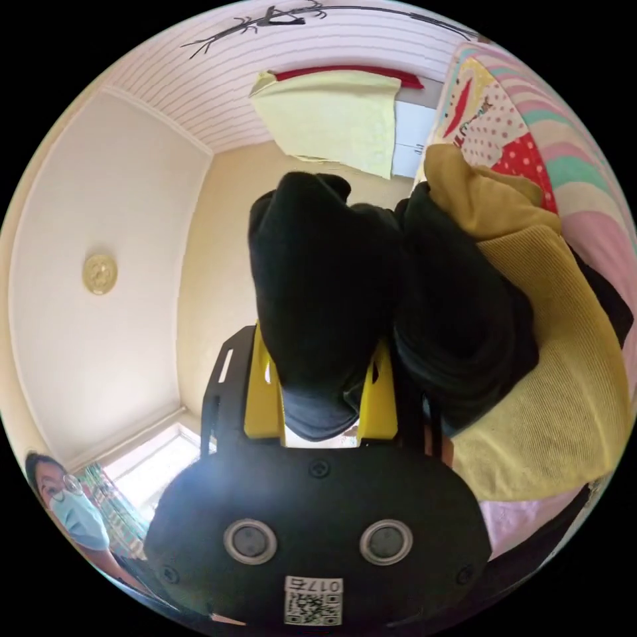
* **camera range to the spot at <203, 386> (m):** 2.03
